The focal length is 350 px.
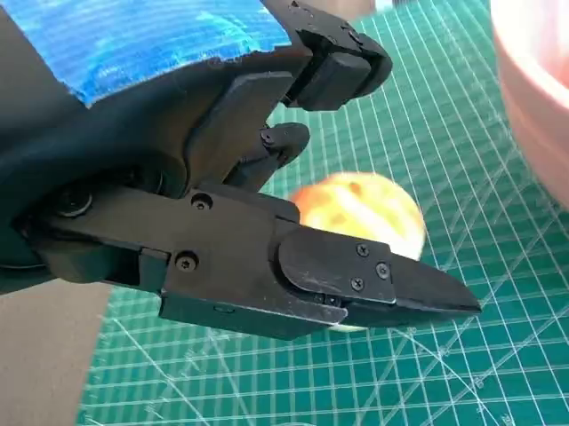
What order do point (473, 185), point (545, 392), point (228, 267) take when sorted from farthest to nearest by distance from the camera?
point (473, 185) → point (545, 392) → point (228, 267)

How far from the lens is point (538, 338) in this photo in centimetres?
14.0

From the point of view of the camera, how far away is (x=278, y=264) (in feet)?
0.248

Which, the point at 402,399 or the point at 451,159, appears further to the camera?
the point at 451,159

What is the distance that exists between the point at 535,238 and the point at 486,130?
0.073 metres

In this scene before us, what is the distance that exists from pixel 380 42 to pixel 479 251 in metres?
0.194

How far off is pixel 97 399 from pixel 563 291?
0.773 feet

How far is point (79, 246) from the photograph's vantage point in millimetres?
62

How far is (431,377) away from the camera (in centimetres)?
14.5

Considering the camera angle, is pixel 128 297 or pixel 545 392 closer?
pixel 545 392

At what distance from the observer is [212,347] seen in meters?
0.184

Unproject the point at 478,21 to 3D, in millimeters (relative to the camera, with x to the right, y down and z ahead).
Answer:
(143, -141, 252)

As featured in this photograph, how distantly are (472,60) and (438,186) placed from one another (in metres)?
0.107

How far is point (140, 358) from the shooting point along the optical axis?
0.194 metres

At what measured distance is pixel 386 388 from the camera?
0.486 ft

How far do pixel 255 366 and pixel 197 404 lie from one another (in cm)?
3.4

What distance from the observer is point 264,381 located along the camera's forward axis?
0.545ft

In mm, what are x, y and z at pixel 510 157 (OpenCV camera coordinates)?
(123, -31, 187)

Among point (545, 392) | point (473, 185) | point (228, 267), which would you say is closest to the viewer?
point (228, 267)

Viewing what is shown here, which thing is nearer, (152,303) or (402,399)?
(402,399)

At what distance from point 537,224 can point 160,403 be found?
0.206 metres

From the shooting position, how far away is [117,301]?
222 mm

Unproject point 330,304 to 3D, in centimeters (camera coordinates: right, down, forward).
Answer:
(1.1, 2.0, 7.9)
